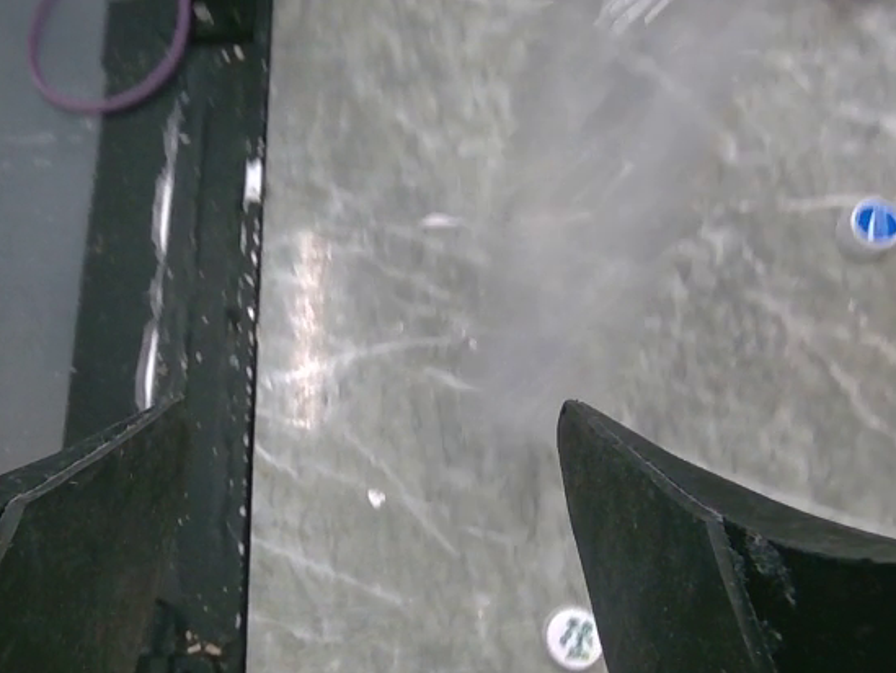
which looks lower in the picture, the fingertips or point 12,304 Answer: The fingertips.
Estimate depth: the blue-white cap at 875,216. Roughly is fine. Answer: 39 cm.
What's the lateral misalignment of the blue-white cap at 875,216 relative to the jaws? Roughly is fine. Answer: 30 cm to the right.
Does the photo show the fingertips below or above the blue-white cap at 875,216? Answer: Below.
